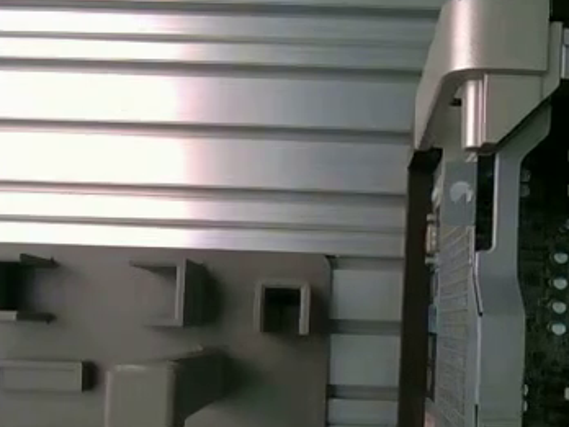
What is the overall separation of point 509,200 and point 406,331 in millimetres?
149

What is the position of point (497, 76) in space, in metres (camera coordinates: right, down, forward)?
(0.078, -0.050, 0.238)

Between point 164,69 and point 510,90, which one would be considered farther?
point 164,69

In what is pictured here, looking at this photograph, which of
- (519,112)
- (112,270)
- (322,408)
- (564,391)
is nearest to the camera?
(519,112)

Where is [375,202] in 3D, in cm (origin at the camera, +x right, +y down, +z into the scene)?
(5.7, -0.7, 40.5)

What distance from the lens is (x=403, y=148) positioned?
1.342 ft

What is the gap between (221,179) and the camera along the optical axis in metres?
0.417

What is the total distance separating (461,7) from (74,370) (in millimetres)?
292

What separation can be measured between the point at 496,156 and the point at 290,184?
18.3cm

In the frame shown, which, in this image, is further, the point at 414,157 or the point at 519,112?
the point at 414,157

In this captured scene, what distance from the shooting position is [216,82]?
1.403ft

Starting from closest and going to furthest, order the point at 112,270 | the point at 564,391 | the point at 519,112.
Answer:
the point at 519,112 < the point at 564,391 < the point at 112,270

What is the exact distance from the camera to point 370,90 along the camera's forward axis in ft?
1.367

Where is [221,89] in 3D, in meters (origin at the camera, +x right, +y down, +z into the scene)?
(-0.039, -0.078, 0.426)

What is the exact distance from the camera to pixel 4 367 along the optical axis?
0.391 metres

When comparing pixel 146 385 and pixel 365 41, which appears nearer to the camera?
pixel 146 385

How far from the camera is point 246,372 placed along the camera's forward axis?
389 mm

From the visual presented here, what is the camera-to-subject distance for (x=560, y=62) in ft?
0.777

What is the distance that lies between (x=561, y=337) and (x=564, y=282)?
0.107ft

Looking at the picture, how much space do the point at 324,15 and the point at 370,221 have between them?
0.135 meters

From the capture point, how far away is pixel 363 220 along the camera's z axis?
1.325 ft

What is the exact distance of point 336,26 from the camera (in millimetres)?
426

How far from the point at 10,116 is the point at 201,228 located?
0.143 meters
